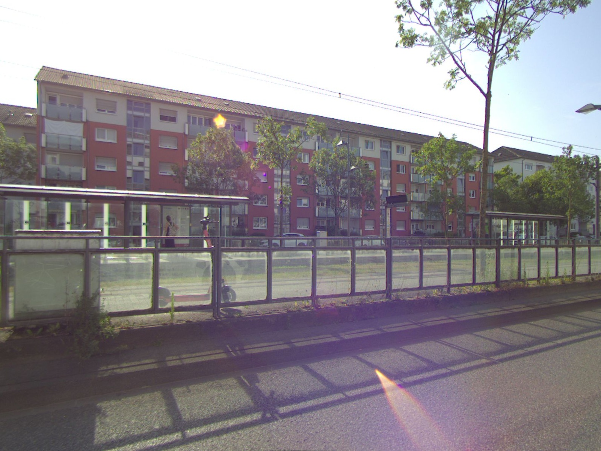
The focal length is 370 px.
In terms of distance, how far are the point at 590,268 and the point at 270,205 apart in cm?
3608

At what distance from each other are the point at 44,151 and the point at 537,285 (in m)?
39.2

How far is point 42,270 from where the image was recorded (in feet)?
12.8

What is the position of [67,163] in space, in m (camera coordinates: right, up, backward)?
(-21.89, 5.60, -34.58)

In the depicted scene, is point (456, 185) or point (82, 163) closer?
point (82, 163)

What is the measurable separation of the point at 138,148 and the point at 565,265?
3931 cm

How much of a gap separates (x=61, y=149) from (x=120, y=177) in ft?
18.2

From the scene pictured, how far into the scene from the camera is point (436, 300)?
6314 mm

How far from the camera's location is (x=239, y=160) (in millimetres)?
27180

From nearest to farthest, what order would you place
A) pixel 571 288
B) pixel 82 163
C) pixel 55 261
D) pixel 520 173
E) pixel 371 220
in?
pixel 55 261
pixel 571 288
pixel 82 163
pixel 371 220
pixel 520 173

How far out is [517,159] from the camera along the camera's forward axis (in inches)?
2685

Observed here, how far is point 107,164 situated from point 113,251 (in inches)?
1418

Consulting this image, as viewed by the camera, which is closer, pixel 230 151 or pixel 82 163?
pixel 230 151

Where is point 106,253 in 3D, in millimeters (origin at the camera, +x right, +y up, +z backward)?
(-2131, -293, -4044)

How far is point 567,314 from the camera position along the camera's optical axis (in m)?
6.61

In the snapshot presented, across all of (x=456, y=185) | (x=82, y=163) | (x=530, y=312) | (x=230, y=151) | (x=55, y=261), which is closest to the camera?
(x=55, y=261)

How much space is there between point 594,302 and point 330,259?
9.90m

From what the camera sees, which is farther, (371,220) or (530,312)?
(371,220)

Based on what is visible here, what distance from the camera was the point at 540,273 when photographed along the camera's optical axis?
8.09 metres

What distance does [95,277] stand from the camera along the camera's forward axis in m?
4.21

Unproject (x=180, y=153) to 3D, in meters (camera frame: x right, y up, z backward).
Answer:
(-12.55, 7.21, -38.54)

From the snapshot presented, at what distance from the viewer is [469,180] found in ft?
201

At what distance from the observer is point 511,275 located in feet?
24.9
